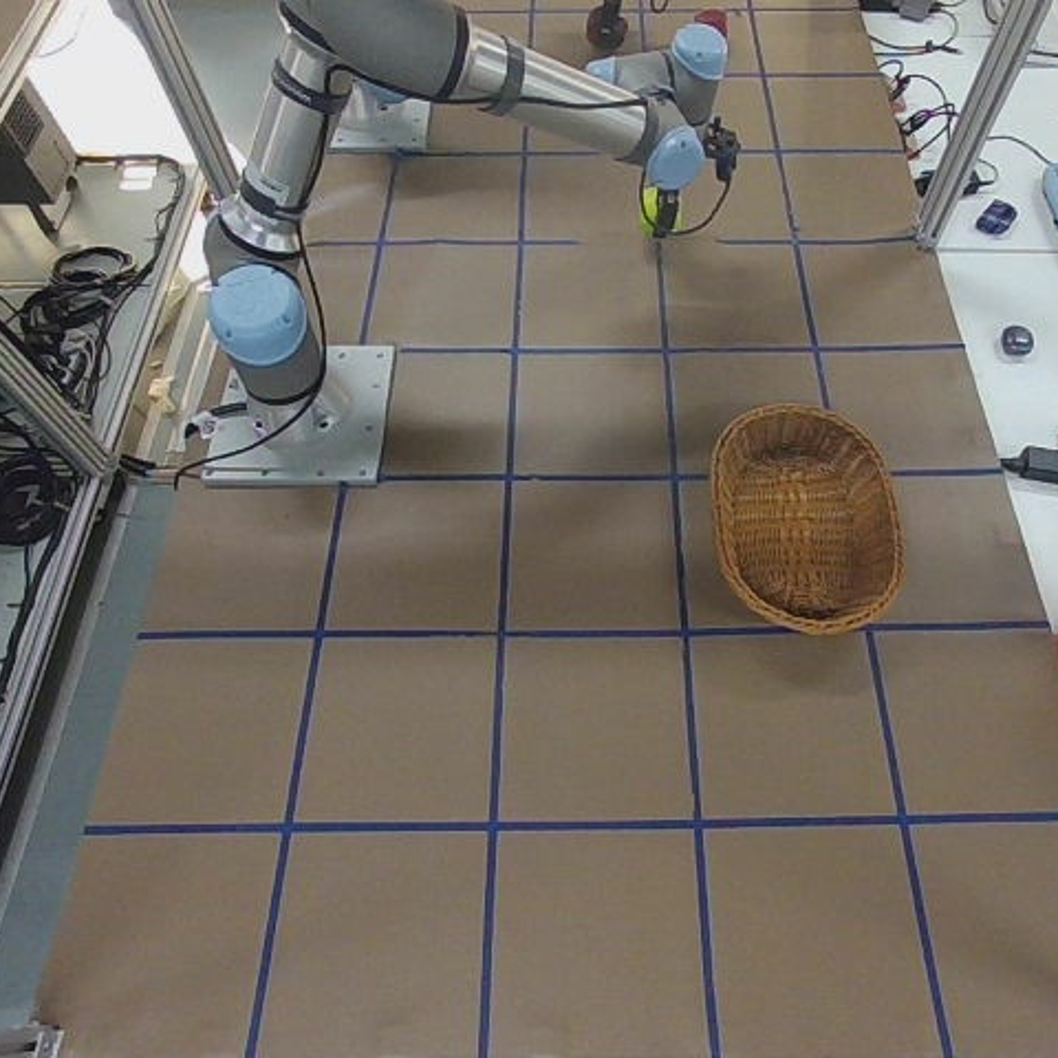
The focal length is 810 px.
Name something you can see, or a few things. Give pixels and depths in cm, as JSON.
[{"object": "black power adapter", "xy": [1050, 463], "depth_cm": 125.8}, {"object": "aluminium frame post", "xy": [1015, 45], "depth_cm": 109.9}, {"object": "blue checkered pouch", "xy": [997, 217], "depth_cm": 152.5}, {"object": "wicker basket", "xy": [807, 505], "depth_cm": 113.3}, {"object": "black cable coil", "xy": [20, 501], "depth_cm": 195.0}, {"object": "dark round puck", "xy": [1015, 340], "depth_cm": 138.3}]
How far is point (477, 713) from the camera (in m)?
1.009
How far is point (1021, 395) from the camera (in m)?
1.345
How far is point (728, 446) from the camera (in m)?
1.134
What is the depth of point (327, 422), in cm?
118.2
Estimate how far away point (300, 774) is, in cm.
97.6
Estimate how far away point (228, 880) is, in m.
0.918
